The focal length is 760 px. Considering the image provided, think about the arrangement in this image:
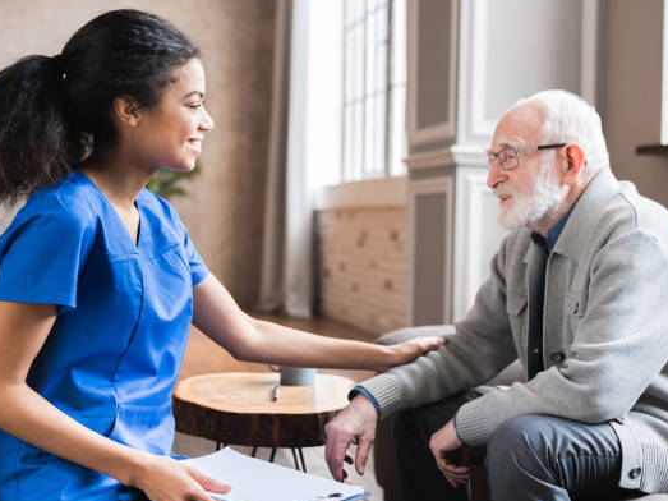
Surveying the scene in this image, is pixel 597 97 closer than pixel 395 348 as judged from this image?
No

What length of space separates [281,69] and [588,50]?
4216 mm

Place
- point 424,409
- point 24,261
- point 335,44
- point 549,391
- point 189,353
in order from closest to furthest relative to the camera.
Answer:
point 24,261 → point 549,391 → point 424,409 → point 189,353 → point 335,44

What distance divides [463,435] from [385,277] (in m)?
3.90

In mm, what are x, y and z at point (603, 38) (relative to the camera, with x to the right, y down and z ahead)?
(1040, -816, 2917)

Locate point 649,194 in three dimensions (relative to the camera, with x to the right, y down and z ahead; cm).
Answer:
(110, -19, 263)

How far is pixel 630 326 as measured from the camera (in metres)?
1.28

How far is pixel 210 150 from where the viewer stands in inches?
282

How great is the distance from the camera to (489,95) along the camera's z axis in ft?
9.96

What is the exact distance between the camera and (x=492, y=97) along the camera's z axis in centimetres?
304

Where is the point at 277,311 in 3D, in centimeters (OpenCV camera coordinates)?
(-51, 56, 701)

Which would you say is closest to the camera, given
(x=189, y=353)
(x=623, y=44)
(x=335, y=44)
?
(x=623, y=44)

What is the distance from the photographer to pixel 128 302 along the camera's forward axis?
41.6 inches

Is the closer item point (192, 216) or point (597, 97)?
point (597, 97)

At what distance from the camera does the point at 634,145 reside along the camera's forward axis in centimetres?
271

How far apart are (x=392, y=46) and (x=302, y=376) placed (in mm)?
3850

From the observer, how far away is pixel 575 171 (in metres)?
1.54

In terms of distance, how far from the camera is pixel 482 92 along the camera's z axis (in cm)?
303

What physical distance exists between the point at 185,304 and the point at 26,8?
641 centimetres

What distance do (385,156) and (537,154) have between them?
13.1 feet

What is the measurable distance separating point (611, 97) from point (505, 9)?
558 mm

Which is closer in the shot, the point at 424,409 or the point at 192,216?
the point at 424,409

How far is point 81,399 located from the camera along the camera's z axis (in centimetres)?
103
